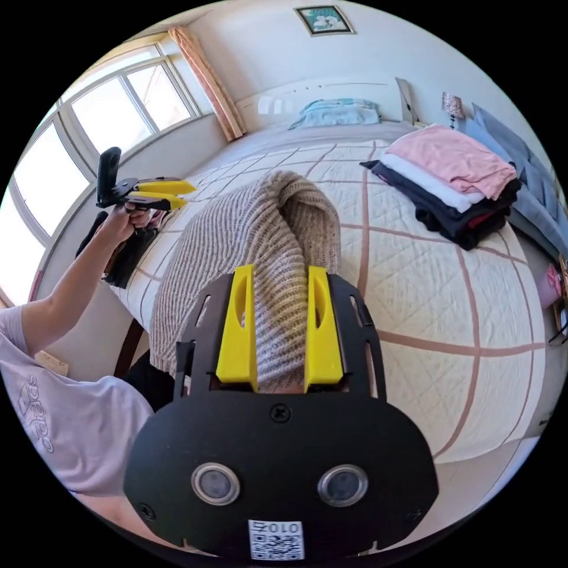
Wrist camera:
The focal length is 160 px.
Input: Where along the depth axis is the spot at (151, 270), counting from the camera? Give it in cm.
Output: 46.2
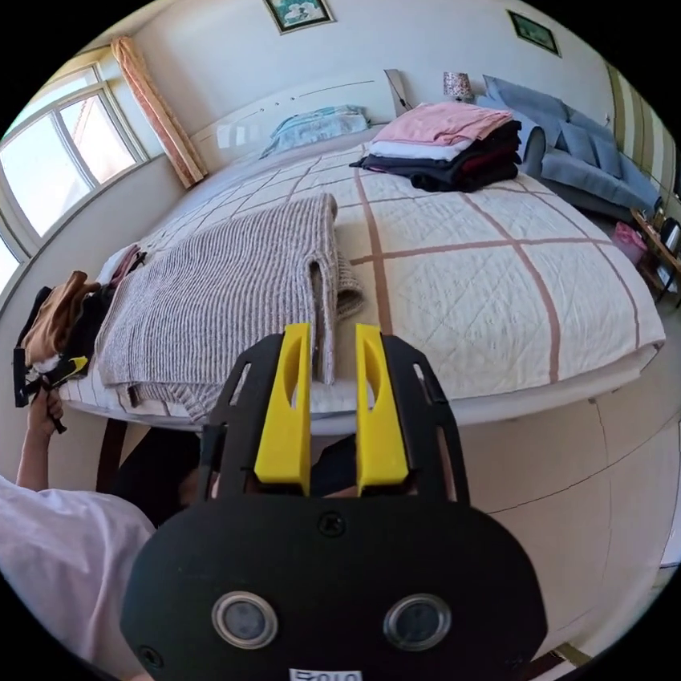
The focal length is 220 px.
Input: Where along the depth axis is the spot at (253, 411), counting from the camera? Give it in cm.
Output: 7.3
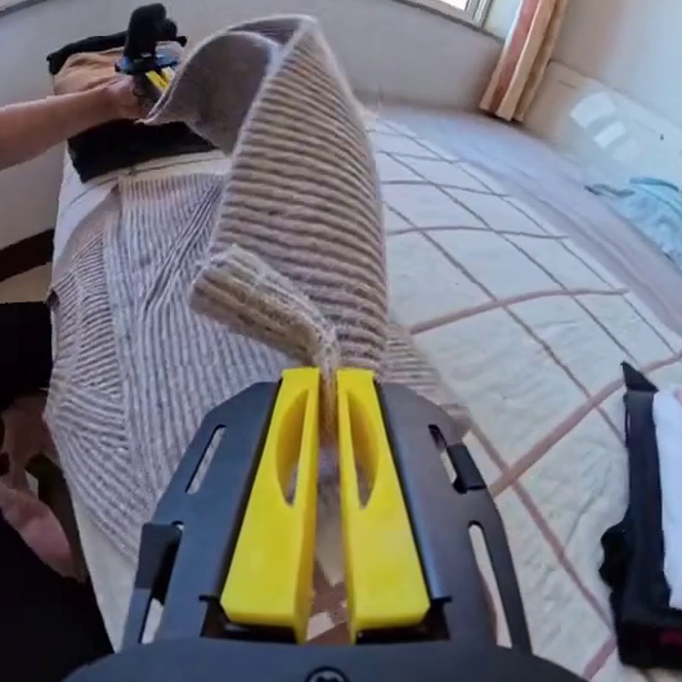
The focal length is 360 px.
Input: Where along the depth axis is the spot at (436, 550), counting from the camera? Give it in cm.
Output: 6.1
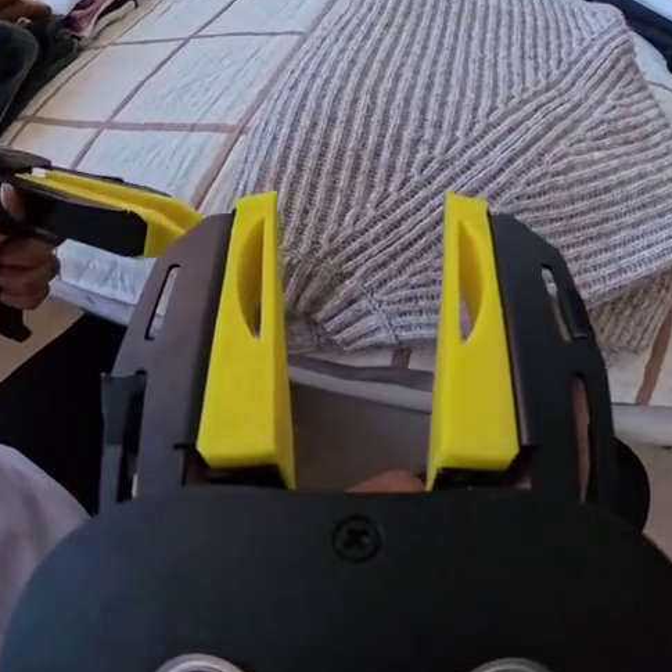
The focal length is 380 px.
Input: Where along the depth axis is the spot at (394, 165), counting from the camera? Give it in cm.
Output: 19.8
